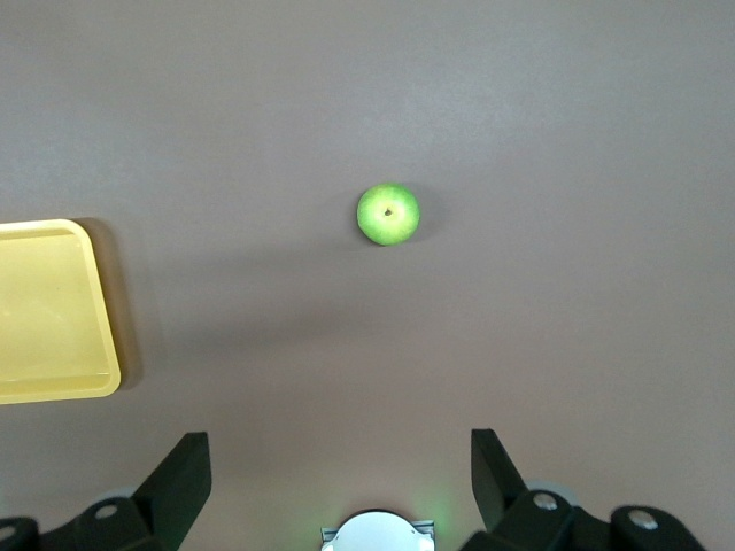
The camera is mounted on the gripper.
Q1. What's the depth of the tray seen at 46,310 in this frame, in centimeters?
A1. 65.5cm.

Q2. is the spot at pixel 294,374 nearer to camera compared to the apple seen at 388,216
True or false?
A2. False.

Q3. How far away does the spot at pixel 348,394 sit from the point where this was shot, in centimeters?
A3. 67.2cm.

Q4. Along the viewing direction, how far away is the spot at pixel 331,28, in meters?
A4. 0.560m.

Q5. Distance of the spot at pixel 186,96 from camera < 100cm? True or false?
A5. True.

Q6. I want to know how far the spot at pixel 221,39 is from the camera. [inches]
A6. 22.3in.

